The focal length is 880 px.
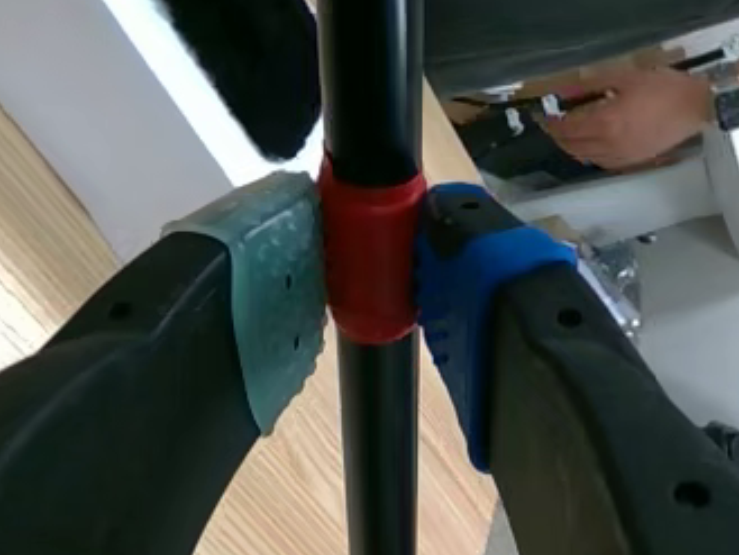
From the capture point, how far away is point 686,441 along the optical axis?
6.8cm

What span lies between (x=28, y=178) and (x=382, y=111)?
0.29 metres

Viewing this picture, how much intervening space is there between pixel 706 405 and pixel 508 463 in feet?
8.99

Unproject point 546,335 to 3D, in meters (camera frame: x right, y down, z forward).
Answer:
(0.017, 0.005, 0.083)

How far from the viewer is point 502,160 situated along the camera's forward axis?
2.40m

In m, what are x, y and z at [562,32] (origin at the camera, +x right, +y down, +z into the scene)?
(0.189, -0.240, 0.834)

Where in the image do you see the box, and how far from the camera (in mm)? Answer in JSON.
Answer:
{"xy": [70, 59], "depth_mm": 318}

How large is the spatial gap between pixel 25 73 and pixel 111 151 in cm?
4.1

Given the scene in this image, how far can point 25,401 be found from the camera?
0.234 ft

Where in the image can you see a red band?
(369, 252)

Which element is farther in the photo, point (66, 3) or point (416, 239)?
point (66, 3)

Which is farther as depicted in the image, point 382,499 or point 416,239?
point 382,499

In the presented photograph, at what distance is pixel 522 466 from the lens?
8.9 centimetres

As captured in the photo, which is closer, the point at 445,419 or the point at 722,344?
the point at 445,419

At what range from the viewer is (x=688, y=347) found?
262.4 centimetres

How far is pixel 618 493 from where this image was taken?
2.51 inches

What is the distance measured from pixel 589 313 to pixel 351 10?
0.04m

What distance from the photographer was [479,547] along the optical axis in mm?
591

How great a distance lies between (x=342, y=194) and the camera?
4.24 inches
